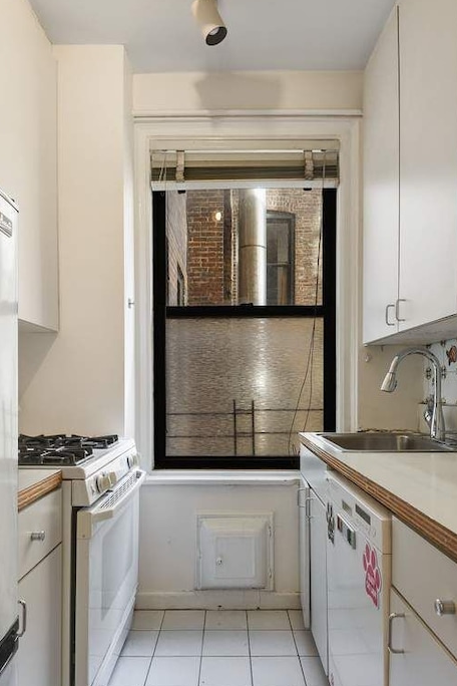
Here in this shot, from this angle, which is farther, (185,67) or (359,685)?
(185,67)

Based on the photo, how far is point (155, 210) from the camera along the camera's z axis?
2.74 meters

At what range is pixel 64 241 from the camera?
7.73 feet

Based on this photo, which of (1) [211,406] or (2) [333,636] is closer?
(2) [333,636]

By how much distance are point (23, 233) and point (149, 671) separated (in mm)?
1730

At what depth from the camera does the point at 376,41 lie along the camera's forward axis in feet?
7.82

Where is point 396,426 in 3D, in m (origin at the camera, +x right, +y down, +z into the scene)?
(0.81, 0.41, 2.47)

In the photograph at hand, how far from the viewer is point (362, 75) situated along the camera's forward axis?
8.56ft

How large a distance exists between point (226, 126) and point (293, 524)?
1.96 meters

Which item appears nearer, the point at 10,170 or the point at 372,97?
the point at 10,170

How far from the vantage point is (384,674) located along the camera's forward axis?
1067mm

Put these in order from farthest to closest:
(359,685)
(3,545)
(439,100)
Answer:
(439,100) > (359,685) > (3,545)

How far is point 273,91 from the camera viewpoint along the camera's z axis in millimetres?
2615

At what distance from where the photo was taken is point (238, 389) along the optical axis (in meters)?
2.70

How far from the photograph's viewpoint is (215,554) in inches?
96.2

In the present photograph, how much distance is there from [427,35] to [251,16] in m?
0.79

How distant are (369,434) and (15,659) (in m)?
1.64

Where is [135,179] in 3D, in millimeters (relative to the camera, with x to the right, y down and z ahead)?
(-451, -787, 2630)

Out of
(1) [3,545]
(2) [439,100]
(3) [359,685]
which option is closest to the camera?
(1) [3,545]

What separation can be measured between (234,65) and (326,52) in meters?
0.42

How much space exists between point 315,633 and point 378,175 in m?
1.90

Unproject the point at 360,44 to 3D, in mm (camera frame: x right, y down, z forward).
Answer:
(574, -1285, 2410)

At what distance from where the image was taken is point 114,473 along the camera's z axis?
5.74 ft
